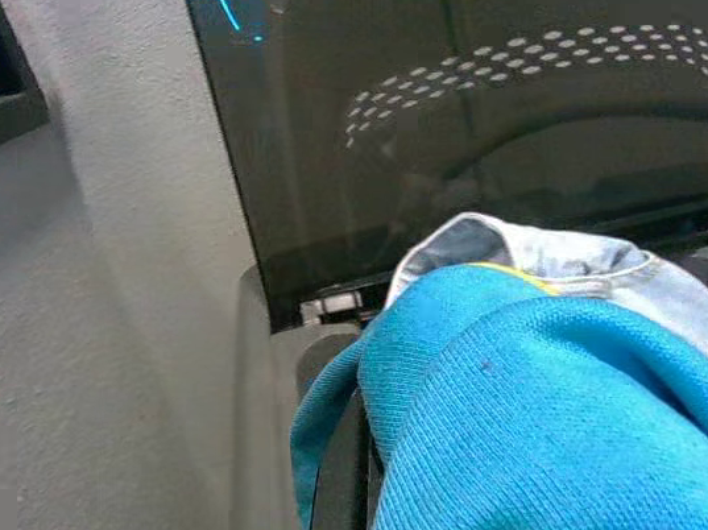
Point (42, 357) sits 13.6 inches from the camera.
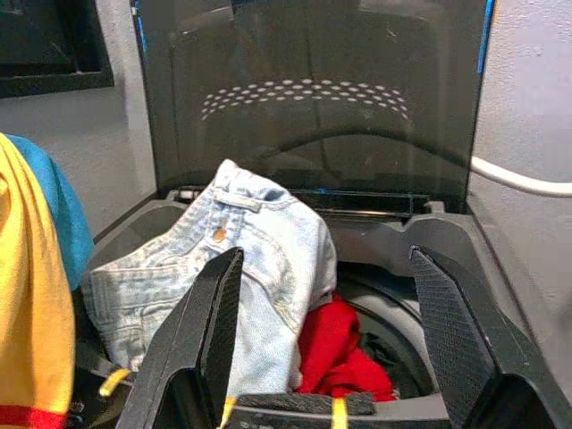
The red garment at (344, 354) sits 15.7 inches from the camera.
